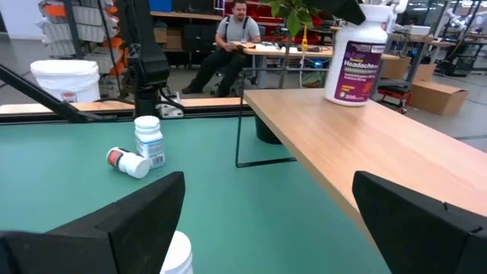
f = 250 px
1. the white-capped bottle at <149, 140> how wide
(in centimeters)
4.5 centimeters
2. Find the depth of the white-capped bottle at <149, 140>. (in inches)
15.9 inches
